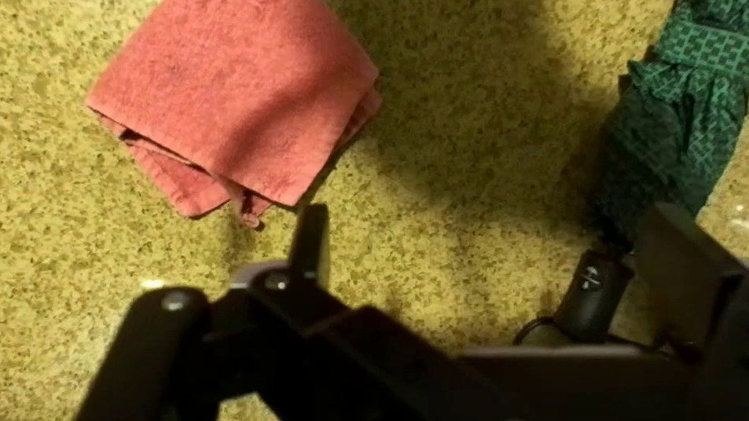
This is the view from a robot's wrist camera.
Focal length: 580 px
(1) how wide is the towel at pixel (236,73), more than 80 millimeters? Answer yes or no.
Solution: yes
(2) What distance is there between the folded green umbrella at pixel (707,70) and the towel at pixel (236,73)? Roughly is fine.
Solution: 285 millimeters
